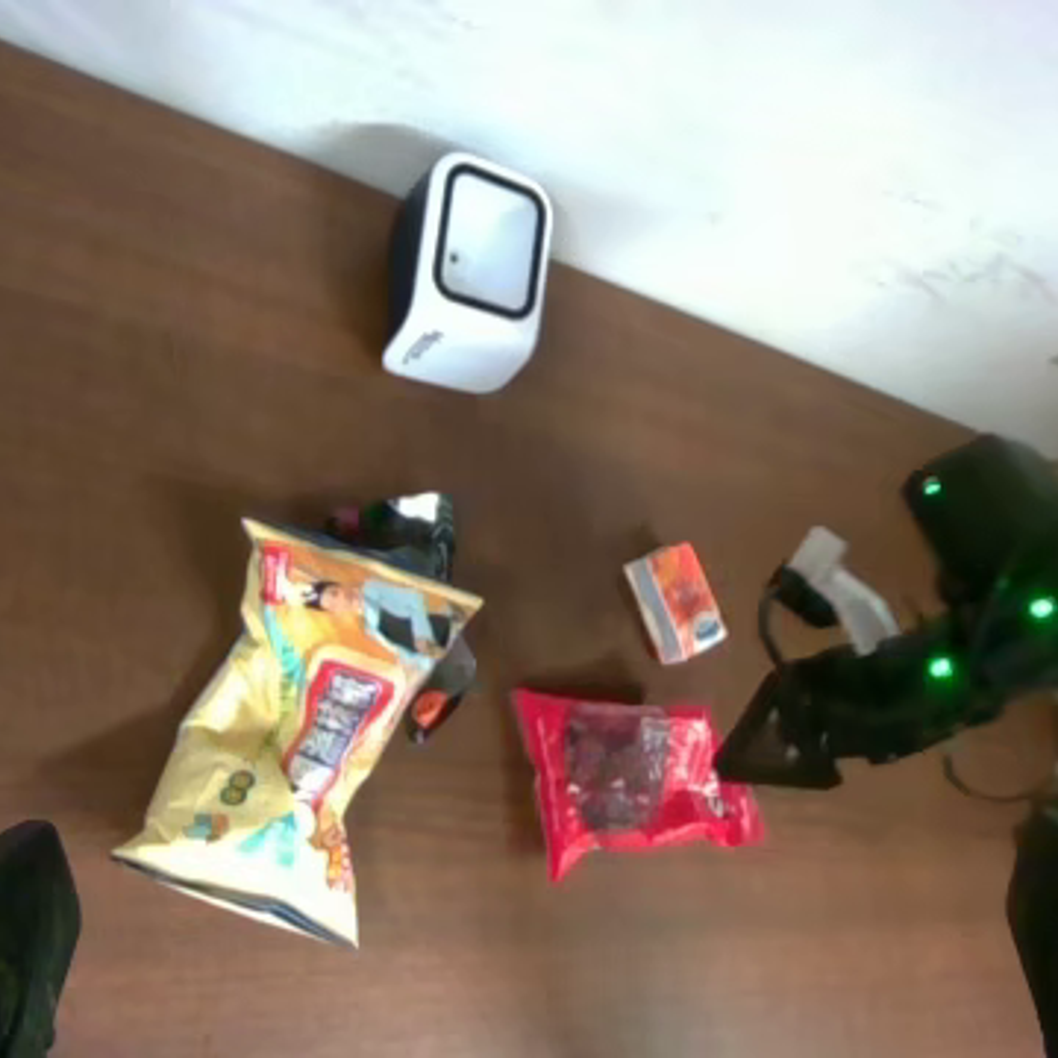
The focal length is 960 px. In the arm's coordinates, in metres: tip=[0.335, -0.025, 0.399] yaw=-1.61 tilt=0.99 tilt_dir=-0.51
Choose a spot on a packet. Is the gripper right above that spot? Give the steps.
Packet: at (354, 621)
Going straight down, the gripper lands at: (9, 900)
Gap right in the picture ~ 0.120 m
Gap up in the picture ~ 0.131 m
Picture right, in the arm's axes = (cos(yaw), sin(yaw)) = (cos(-1.61), sin(-1.61)) = (-0.039, -0.999)
Picture up, in the arm's axes = (-sin(yaw), cos(yaw)) = (0.999, -0.039)
Move = gap right * picture right + gap up * picture up = 0.120 * (-0.039, -0.999) + 0.131 * (0.999, -0.039) = (0.126, -0.125) m
Goal = tip + move = (0.335, -0.025) + (0.126, -0.125) = (0.461, -0.150) m
Distance to move = sqrt(0.126**2 + (-0.125)**2) = 0.177 m
Lined up (within 0.02 m)? 0.177 >= 0.02, so no
